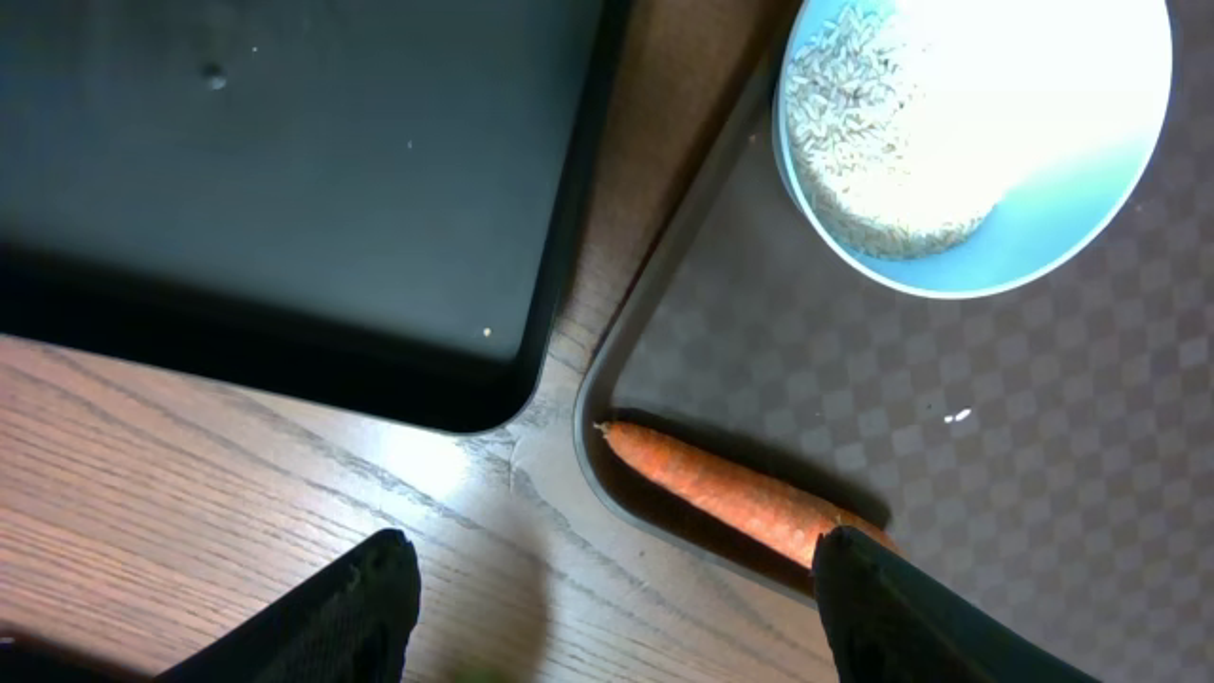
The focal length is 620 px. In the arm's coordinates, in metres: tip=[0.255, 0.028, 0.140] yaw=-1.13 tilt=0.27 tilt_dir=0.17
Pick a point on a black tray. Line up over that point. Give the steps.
Black tray: at (285, 171)
Going straight down, the gripper lands at: (581, 352)
Offset right in the image ≈ -0.106 m
Offset up in the image ≈ 0.066 m
Image right, in the arm's axes = (cos(yaw), sin(yaw)) = (cos(-1.13), sin(-1.13)) = (0.427, -0.904)
Image up, in the arm's axes = (-sin(yaw), cos(yaw)) = (0.904, 0.427)
Move = offset right × image right + offset up × image up = -0.106 × (0.427, -0.904) + 0.066 × (0.904, 0.427) = (0.014, 0.124) m
Target = tip + move = (0.255, 0.028) + (0.014, 0.124) = (0.269, 0.152) m
Length of the move = √(0.014² + 0.124²) = 0.125 m
Lined up before the move (within 0.02 m)? 0.125 ≥ 0.02, so no
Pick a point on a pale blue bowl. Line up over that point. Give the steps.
Pale blue bowl: at (1063, 209)
Going straight down, the gripper lands at: (581, 352)
Offset right in the image ≈ 0.159 m
Offset up in the image ≈ 0.056 m
Image right, in the arm's axes = (cos(yaw), sin(yaw)) = (cos(-1.13), sin(-1.13)) = (0.427, -0.904)
Image up, in the arm's axes = (-sin(yaw), cos(yaw)) = (0.904, 0.427)
Move = offset right × image right + offset up × image up = 0.159 × (0.427, -0.904) + 0.056 × (0.904, 0.427) = (0.119, -0.120) m
Target = tip + move = (0.255, 0.028) + (0.119, -0.120) = (0.374, -0.092) m
Length of the move = √(0.119² + (-0.120)²) = 0.169 m
Lined up before the move (within 0.02 m)? 0.169 ≥ 0.02, so no
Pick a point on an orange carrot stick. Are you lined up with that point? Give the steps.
Orange carrot stick: at (731, 488)
Going straight down, the gripper lands at: (581, 352)
Offset right in the image ≈ 0.057 m
Offset up in the image ≈ -0.049 m
Image right, in the arm's axes = (cos(yaw), sin(yaw)) = (cos(-1.13), sin(-1.13)) = (0.427, -0.904)
Image up, in the arm's axes = (-sin(yaw), cos(yaw)) = (0.904, 0.427)
Move = offset right × image right + offset up × image up = 0.057 × (0.427, -0.904) + (-0.049) × (0.904, 0.427) = (-0.020, -0.072) m
Target = tip + move = (0.255, 0.028) + (-0.020, -0.072) = (0.235, -0.044) m
Length of the move = √((-0.020)² + (-0.072)²) = 0.075 m
Lined up (within 0.02 m)? 0.075 ≥ 0.02, so no
